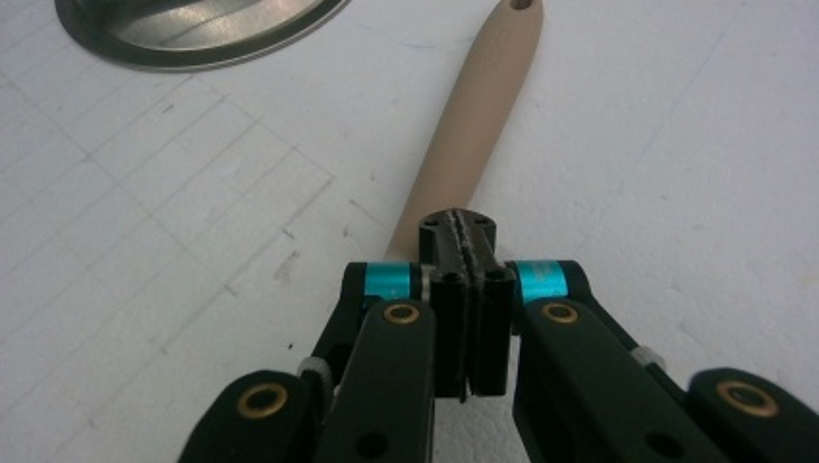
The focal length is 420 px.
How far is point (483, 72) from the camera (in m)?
0.135
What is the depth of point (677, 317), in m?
0.112
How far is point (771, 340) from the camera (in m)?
0.108
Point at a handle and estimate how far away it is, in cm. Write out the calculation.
Location: (501, 53)
Edge pixels: (439, 119), (494, 143)
Size in the image = sqrt((494 - 439)^2 + (143 - 119)^2) = 60 px
Physical size: about 1.9 cm
Depth = focal length * physical size / size in the image = 420 * 1.9 / 60 = 13.3 cm
